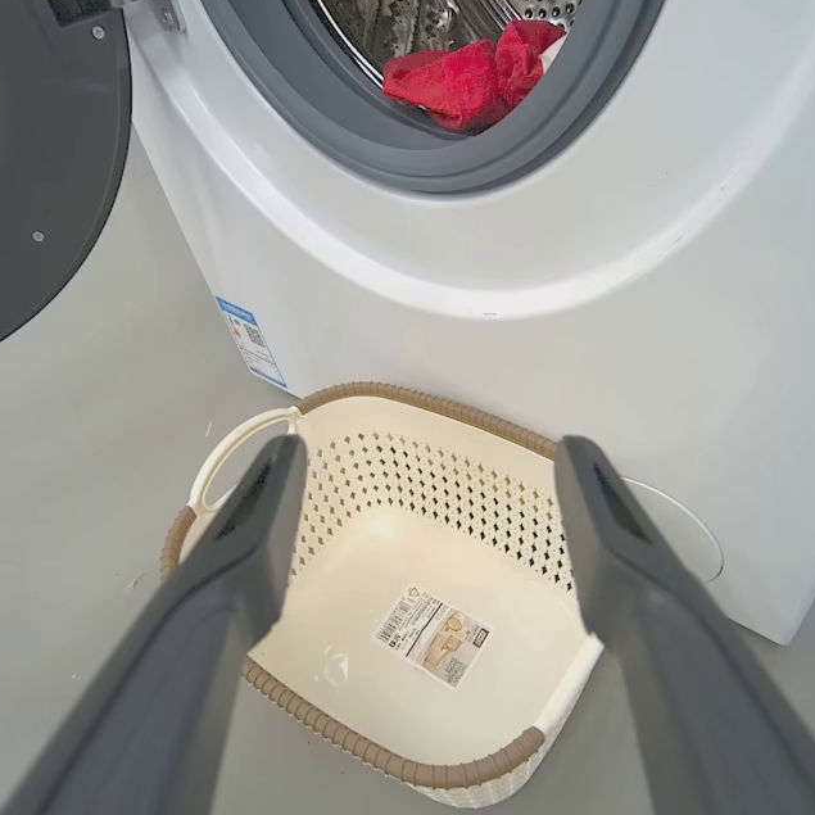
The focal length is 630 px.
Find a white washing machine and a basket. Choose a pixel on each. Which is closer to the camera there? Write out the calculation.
White washing machine: at (664, 267), depth ≈ 28.9 cm
Basket: at (425, 656), depth ≈ 48.0 cm
Compare the depths: 28.9 < 48.0
Answer: white washing machine
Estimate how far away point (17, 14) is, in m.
0.378
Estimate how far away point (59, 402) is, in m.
0.804
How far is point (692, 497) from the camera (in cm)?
37.8
